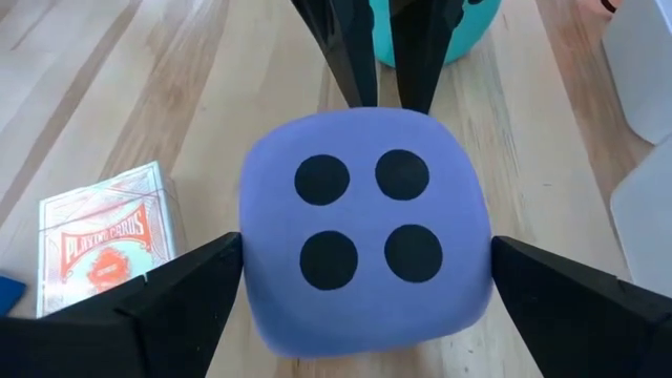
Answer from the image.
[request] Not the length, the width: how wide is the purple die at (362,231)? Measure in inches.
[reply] My estimate is 3.0 in.
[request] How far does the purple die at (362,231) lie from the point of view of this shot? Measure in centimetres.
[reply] The depth is 10.2 cm.
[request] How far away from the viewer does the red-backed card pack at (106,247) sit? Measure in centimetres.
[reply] Close to 17.4 cm.
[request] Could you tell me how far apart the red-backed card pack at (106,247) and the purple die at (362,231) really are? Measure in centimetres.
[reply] That's roughly 14.6 cm.
